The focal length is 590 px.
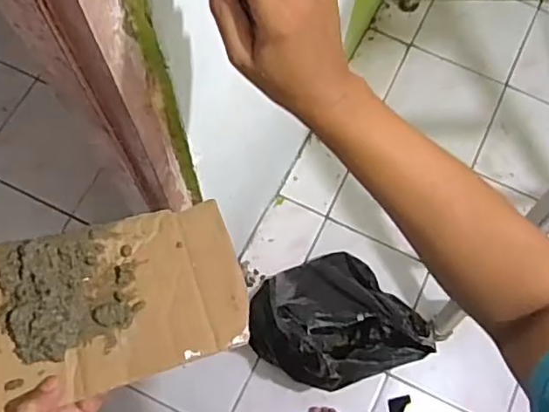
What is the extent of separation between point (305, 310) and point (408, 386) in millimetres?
388

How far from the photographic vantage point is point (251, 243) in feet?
5.038

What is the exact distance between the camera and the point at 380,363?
4.160 feet

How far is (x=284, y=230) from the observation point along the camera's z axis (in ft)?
5.143

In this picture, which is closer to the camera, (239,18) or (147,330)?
(239,18)

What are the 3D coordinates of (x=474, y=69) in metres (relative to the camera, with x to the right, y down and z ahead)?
(0.584, -0.399, 1.716)

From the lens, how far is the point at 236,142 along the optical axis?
144.7 centimetres

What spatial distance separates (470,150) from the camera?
1.719 m

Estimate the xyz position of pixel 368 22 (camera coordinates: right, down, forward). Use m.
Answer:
(0.283, -0.551, 1.772)

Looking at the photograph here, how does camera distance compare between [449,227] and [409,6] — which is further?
[409,6]

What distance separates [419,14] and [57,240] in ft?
5.370

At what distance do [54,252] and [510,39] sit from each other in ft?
5.592

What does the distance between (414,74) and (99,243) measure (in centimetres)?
147.5

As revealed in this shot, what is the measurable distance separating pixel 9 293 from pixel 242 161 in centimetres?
103.4

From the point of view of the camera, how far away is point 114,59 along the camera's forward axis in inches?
20.43

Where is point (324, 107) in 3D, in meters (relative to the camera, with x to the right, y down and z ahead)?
(0.037, -0.072, 0.436)

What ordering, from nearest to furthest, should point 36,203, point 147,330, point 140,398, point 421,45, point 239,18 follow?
point 239,18
point 147,330
point 140,398
point 36,203
point 421,45

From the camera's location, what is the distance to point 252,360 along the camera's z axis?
147.1 cm

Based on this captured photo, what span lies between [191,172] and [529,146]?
119.9 cm

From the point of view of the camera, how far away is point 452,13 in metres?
1.818

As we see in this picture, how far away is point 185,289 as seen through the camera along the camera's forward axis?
482 mm

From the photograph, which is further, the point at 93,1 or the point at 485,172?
the point at 485,172

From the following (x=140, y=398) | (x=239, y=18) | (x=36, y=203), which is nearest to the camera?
(x=239, y=18)
